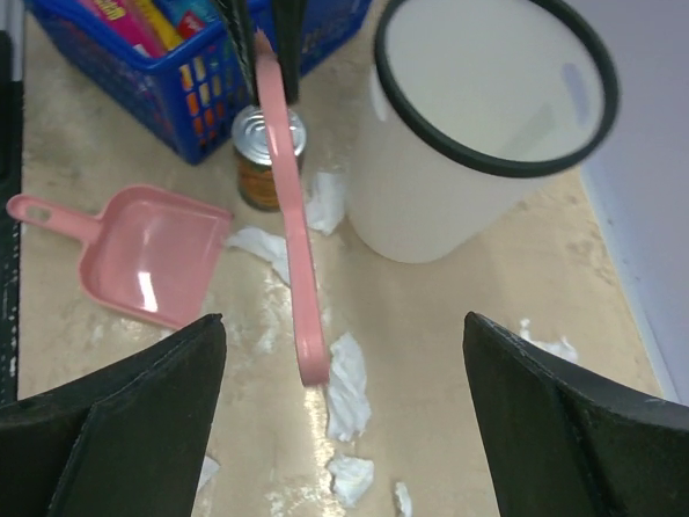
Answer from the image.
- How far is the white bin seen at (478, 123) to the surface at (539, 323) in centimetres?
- Roughly 25.0 cm
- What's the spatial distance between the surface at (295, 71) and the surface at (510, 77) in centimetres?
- Roughly 30.5 cm
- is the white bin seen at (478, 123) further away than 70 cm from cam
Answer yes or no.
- No
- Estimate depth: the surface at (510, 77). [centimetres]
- Roughly 43.2 cm
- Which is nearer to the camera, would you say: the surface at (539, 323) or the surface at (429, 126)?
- The surface at (429, 126)
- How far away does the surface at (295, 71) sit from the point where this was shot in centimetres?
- Roughly 20.2 cm
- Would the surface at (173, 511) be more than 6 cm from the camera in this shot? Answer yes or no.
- Yes
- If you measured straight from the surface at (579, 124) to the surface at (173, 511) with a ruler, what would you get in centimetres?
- Roughly 39.6 cm
